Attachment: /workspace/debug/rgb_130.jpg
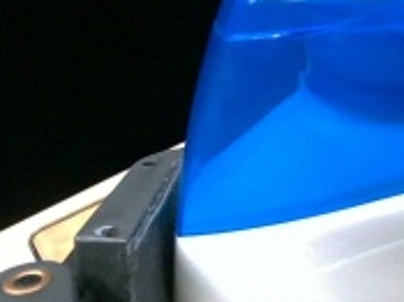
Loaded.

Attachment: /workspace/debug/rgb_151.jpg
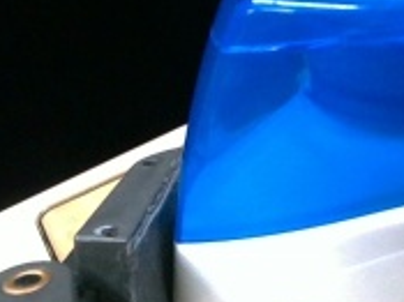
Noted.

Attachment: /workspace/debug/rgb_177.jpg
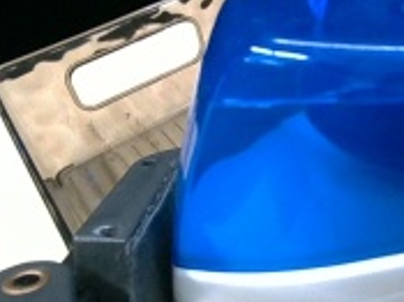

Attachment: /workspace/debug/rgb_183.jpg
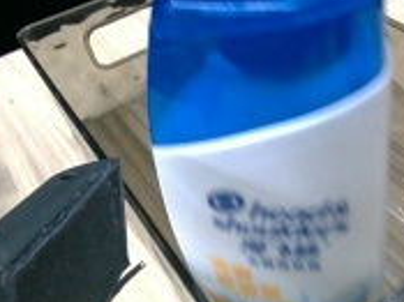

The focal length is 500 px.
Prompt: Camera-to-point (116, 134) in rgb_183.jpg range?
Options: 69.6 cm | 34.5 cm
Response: 34.5 cm

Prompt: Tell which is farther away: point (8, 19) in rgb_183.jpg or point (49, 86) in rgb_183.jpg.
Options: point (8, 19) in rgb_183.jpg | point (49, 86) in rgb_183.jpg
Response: point (8, 19) in rgb_183.jpg

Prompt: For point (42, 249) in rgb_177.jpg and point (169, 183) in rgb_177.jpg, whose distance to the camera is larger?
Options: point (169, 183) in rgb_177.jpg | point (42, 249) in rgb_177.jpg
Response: point (42, 249) in rgb_177.jpg

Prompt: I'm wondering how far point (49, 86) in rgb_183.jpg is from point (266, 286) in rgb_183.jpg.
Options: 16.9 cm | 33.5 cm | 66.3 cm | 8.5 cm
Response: 16.9 cm

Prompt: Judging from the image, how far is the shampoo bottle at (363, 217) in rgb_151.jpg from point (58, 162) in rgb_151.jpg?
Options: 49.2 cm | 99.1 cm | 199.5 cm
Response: 99.1 cm

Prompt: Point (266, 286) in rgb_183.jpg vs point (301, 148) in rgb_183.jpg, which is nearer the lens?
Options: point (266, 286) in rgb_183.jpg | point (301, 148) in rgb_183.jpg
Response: point (301, 148) in rgb_183.jpg

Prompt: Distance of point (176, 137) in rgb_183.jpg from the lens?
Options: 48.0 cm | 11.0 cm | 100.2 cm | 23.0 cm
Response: 11.0 cm

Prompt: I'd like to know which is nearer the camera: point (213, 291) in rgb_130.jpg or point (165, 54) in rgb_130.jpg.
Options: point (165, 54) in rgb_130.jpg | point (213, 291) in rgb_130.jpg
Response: point (213, 291) in rgb_130.jpg

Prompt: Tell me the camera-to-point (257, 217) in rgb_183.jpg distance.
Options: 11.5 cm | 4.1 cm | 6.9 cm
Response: 11.5 cm

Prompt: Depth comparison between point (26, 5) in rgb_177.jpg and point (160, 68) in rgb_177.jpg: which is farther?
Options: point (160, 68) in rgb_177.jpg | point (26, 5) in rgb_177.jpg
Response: point (26, 5) in rgb_177.jpg

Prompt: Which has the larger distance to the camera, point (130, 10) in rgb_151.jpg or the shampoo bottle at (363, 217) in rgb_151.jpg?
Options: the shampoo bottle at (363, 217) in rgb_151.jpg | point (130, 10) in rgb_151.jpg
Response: point (130, 10) in rgb_151.jpg

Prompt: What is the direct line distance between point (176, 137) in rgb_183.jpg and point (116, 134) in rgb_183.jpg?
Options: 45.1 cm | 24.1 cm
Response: 24.1 cm

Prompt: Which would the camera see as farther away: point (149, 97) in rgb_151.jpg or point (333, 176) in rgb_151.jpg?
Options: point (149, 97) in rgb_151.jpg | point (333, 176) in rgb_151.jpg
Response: point (149, 97) in rgb_151.jpg

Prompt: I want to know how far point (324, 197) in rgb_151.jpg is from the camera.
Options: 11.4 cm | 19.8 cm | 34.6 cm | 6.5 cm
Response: 6.5 cm

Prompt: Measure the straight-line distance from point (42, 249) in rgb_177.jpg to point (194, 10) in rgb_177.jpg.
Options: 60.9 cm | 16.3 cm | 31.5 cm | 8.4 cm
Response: 16.3 cm

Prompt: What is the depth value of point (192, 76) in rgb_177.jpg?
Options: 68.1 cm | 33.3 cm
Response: 33.3 cm

